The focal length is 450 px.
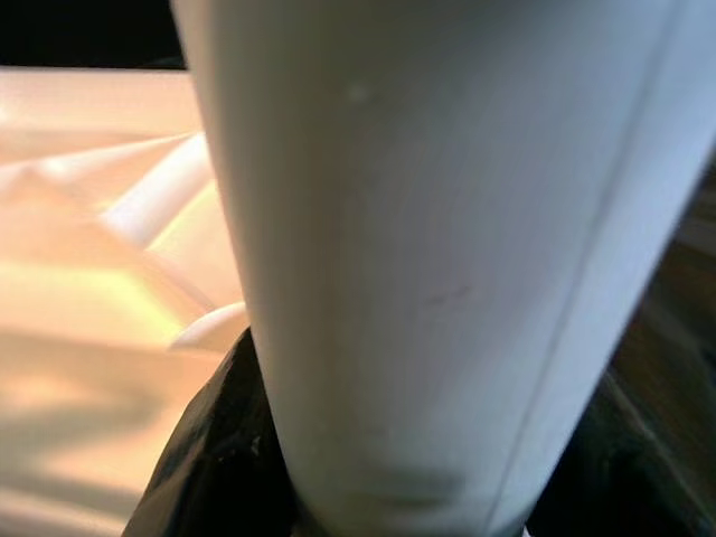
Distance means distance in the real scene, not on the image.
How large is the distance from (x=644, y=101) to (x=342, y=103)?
1.17 inches

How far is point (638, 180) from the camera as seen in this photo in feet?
0.159

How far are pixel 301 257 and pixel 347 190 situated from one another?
1.1 cm

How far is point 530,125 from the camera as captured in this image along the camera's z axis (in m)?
0.043

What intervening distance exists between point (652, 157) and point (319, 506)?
2.31 inches

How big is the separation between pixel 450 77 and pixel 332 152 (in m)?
0.013

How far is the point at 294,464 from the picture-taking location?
2.41 inches

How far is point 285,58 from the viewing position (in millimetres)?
43

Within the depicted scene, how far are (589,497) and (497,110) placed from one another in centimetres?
4.9

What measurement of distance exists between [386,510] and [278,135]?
1.85 inches

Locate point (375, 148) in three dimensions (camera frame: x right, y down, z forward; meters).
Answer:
(0.002, -0.011, 0.043)

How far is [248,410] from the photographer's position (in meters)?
0.062

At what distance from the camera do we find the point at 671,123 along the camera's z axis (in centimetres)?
4.7

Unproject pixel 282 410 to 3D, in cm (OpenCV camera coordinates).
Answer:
(-1.0, 2.0, 6.0)

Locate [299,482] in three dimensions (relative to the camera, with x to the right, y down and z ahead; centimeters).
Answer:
(-0.8, 3.0, 6.2)

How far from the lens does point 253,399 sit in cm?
6.3

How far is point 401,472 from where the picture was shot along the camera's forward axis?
0.054 m

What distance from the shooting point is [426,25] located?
37 millimetres
